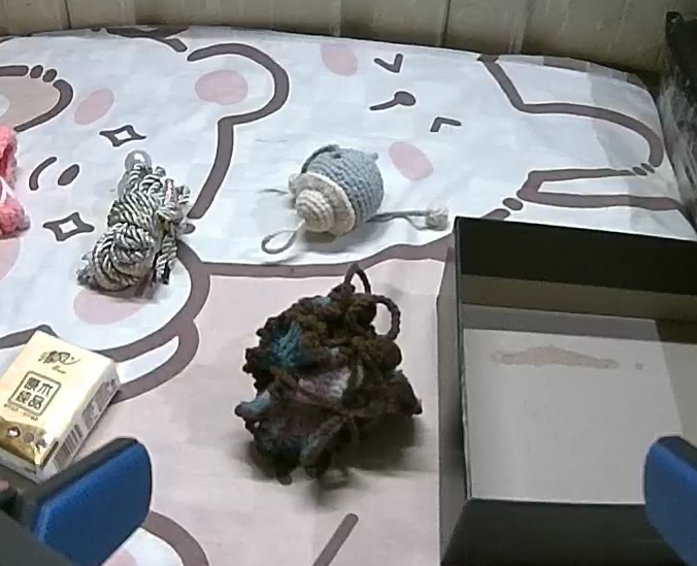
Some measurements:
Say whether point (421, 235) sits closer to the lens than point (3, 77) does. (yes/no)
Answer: yes
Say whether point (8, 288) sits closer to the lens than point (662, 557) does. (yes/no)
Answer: no
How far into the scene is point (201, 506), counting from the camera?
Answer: about 15 in
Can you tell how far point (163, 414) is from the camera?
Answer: about 16 in
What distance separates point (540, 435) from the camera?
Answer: about 16 in
